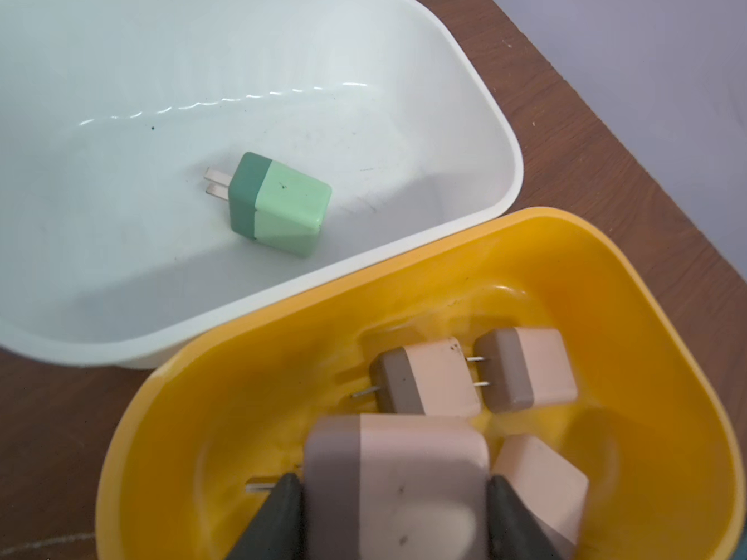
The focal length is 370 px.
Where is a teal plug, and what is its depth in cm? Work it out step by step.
Location: (278, 201)
Endpoints: (249, 237), (278, 161)
Apparent size = √((278 - 249)² + (237 - 161)²) = 81 px
Actual size ≈ 4.2 cm
Distance from the camera = focal length × actual size / apparent size = 370 × 4.2 / 81 = 19.2 cm
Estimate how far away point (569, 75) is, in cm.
40.7
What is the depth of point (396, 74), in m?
0.26
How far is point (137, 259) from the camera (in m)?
0.19
